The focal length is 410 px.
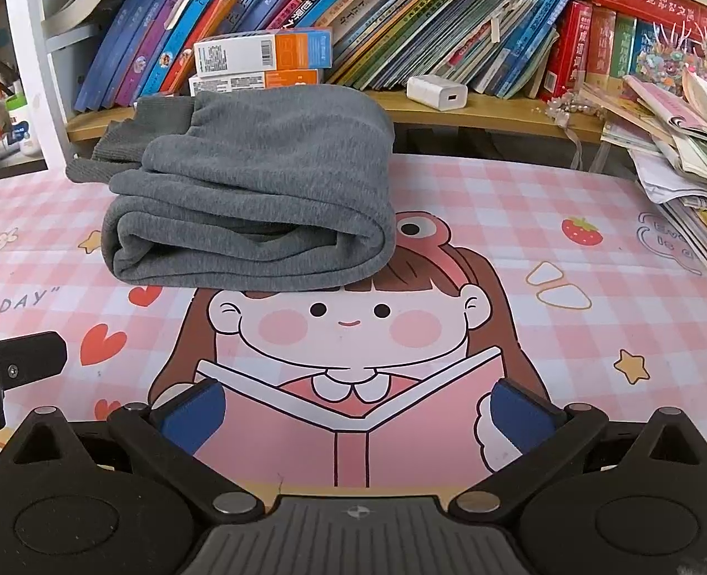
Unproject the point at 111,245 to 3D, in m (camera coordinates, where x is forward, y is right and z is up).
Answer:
(0.234, -0.155, 0.026)

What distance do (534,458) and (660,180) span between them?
13.05 inches

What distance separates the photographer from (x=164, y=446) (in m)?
0.070

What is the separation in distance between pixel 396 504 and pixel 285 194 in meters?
0.187

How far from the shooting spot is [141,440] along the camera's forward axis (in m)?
0.071

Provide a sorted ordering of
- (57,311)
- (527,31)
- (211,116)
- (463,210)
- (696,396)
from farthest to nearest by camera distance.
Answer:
(527,31) → (463,210) → (211,116) → (57,311) → (696,396)

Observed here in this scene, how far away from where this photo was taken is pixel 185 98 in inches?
11.26

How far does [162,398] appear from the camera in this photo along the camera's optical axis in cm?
19.4

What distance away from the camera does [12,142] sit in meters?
0.450

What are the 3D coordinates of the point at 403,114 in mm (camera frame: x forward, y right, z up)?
(395, 51, 175)

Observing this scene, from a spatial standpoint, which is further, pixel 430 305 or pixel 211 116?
pixel 211 116

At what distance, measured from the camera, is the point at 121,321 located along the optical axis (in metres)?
0.232

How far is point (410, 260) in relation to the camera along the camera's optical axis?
27.3 centimetres

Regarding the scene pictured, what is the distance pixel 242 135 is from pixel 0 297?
0.241m

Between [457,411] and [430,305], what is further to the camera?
[430,305]

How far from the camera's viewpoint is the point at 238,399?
19.6 centimetres

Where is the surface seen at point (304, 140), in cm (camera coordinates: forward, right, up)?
(25.9, -3.2, 9.6)

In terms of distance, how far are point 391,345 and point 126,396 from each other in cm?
14.7

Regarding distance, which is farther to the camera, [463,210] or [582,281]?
[463,210]

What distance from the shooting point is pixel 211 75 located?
37.9cm

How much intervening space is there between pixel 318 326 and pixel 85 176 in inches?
7.58

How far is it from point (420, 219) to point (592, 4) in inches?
15.29

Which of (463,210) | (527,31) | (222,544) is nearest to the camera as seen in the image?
(222,544)
